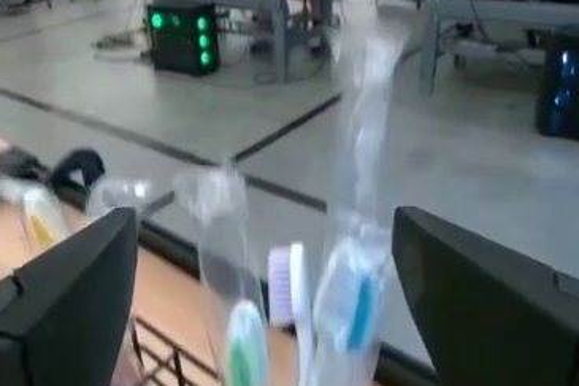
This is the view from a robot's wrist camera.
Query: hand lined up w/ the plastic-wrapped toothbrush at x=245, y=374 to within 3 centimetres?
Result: nope
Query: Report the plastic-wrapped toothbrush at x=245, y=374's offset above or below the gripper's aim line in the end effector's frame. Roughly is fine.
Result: down 7 centimetres
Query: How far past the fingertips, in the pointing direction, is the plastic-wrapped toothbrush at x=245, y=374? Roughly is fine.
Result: about 3 centimetres
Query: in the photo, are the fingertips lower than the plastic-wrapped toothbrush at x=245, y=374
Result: nope
